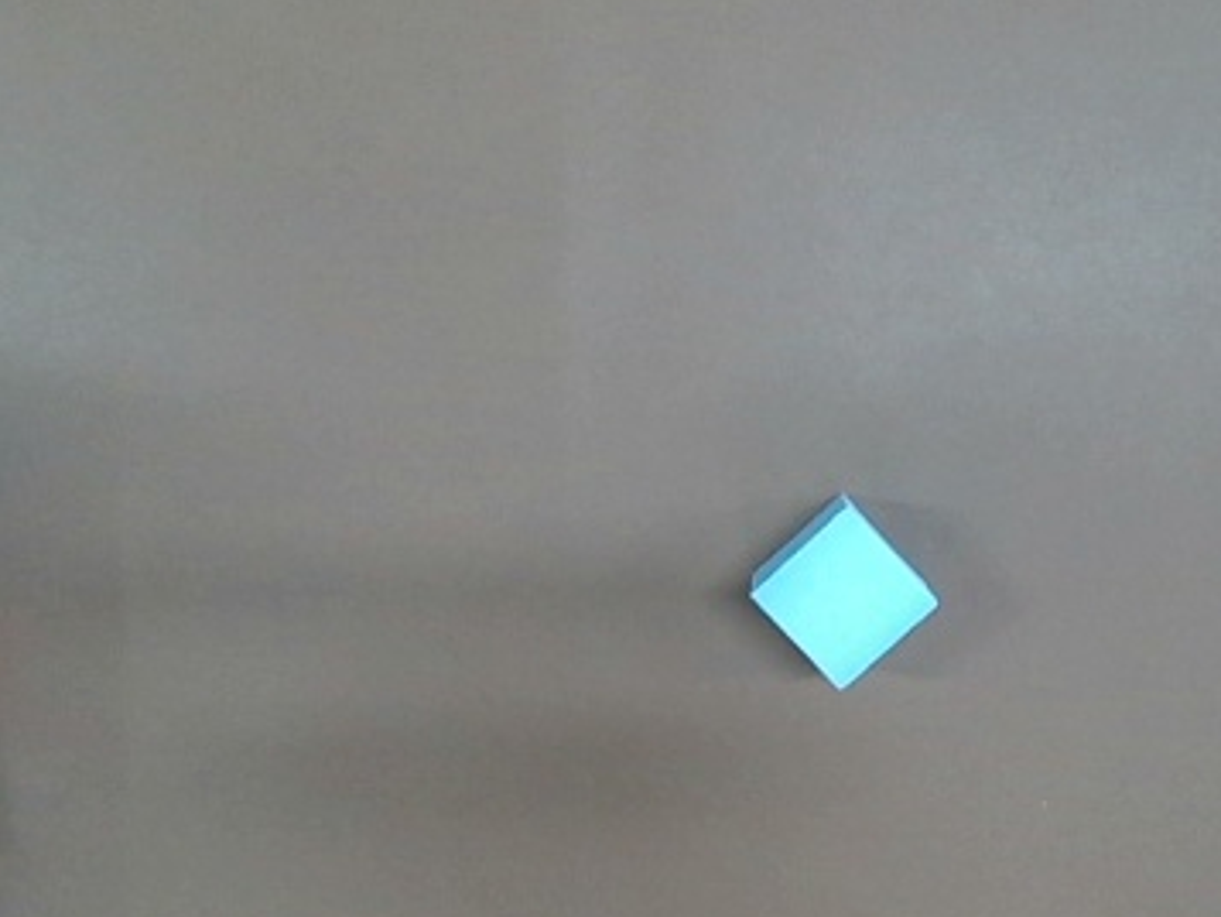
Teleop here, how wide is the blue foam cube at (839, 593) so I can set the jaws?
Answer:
Somewhere near 6.1 centimeters.
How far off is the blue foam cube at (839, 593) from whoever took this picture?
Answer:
Approximately 59.1 centimeters.
